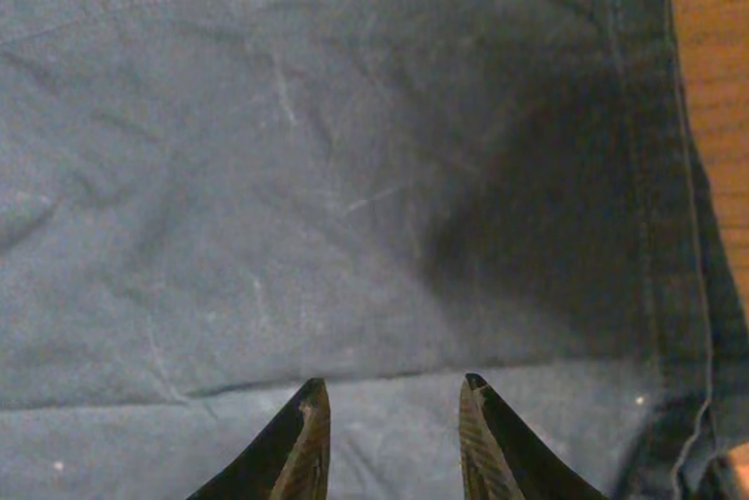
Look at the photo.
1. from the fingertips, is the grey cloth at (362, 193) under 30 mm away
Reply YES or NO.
NO
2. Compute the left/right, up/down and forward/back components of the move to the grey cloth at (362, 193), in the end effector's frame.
left by 10 mm, then up by 26 mm, then forward by 71 mm
